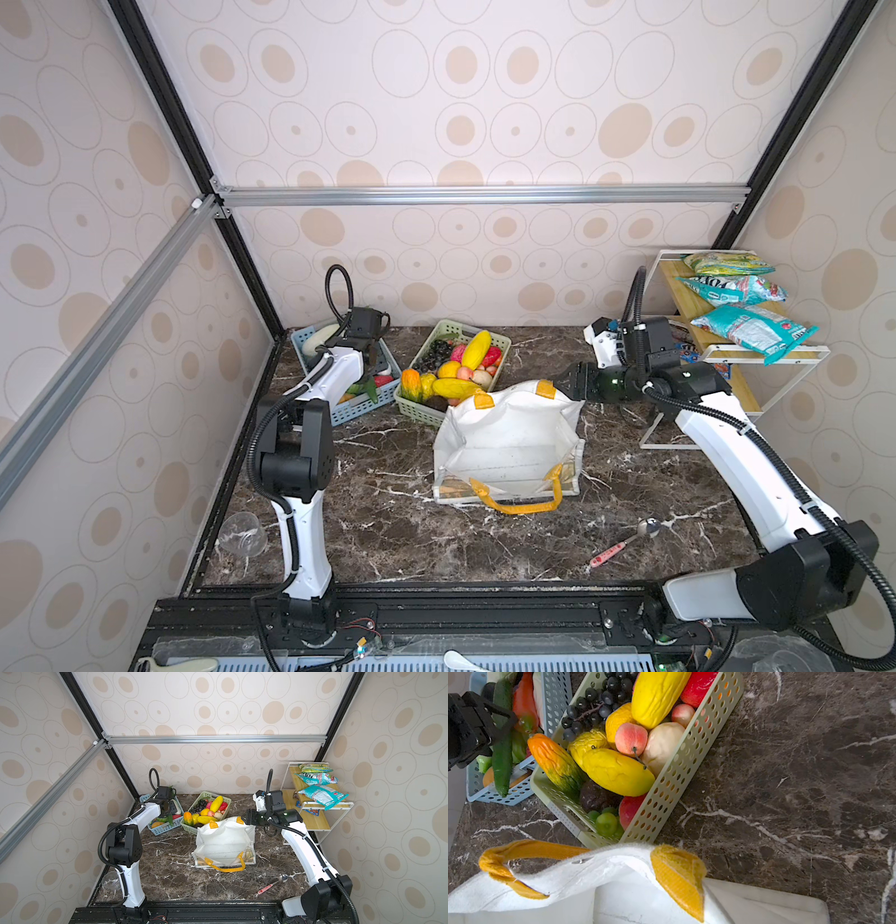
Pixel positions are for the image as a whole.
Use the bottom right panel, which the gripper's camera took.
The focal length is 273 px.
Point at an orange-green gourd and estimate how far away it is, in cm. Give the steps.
Pixel: (555, 763)
Edges: (545, 773), (569, 754)
Size in the image = √((569 − 545)² + (773 − 754)²) = 31 px
True size ≈ 4.3 cm
Depth = focal length × true size ÷ size in the image = 273 × 4.3 ÷ 31 = 37.9 cm
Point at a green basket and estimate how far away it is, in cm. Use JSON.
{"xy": [686, 763], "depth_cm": 34.6}
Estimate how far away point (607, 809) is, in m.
0.395
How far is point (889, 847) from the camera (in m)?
0.275
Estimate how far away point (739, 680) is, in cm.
35.2
